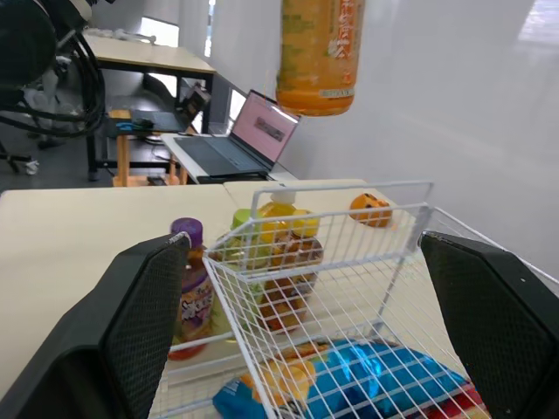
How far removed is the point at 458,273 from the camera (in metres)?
0.08

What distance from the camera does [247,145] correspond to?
1276 mm

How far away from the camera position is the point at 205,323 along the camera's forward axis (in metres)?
0.35

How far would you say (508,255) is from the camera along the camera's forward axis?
0.07m

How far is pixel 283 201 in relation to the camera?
41.1 centimetres

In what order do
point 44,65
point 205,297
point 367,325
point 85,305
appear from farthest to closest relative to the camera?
point 367,325
point 205,297
point 44,65
point 85,305

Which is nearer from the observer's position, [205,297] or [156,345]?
[156,345]

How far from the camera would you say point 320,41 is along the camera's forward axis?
19.8 cm

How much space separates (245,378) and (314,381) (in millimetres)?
83

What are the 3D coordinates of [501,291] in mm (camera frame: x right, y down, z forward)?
(44, 16, 67)

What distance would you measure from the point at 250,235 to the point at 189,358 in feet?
0.63

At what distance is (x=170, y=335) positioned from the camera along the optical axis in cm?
8.4

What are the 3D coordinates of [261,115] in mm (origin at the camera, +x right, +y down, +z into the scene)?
(-71, -353, 1260)

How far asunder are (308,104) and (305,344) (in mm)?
210

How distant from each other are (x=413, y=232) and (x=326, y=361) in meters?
0.15

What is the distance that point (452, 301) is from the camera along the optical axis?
0.281 ft

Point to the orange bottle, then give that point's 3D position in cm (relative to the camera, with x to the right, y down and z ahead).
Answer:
(319,52), at (2.3, -9.4, 20.1)

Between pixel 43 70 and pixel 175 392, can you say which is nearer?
pixel 43 70
